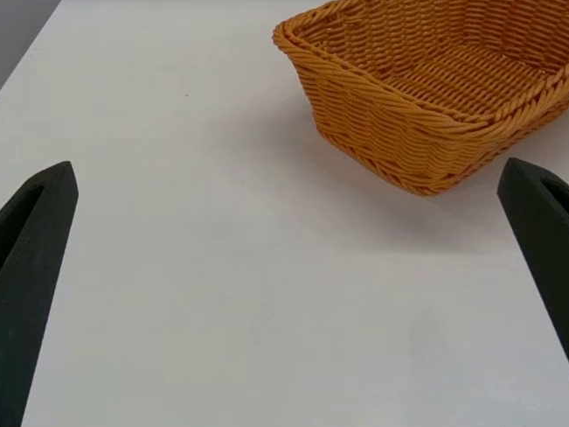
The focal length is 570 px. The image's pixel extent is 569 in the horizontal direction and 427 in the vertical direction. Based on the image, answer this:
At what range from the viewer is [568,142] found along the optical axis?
49.7 cm

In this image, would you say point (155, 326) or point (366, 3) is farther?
point (366, 3)

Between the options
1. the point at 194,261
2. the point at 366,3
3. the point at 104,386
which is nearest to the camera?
the point at 104,386

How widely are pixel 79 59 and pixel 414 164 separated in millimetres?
353

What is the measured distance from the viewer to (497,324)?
356 millimetres

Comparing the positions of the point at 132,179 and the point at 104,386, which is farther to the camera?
the point at 132,179

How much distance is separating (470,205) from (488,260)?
0.183ft

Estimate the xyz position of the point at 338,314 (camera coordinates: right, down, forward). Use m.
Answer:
(0.033, 0.062, 0.353)

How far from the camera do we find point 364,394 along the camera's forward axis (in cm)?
31.5

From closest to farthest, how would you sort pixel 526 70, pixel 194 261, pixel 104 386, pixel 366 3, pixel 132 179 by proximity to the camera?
pixel 104 386
pixel 194 261
pixel 132 179
pixel 366 3
pixel 526 70

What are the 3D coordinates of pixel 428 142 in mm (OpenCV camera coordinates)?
(94, -47, 377)

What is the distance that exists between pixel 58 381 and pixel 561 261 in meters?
0.281

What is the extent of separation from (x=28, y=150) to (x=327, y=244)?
254 mm

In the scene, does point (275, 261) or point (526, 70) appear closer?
point (275, 261)

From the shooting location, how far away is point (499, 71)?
1.859 feet

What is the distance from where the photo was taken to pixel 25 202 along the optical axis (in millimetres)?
100

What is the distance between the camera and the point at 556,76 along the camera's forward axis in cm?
39.2

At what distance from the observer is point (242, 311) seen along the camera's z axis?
1.147ft

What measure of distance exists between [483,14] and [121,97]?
0.375 m

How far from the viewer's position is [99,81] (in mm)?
525

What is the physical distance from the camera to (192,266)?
0.373 meters

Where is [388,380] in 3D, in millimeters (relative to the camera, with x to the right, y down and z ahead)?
(58, 94, 323)

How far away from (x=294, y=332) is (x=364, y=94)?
0.166 meters
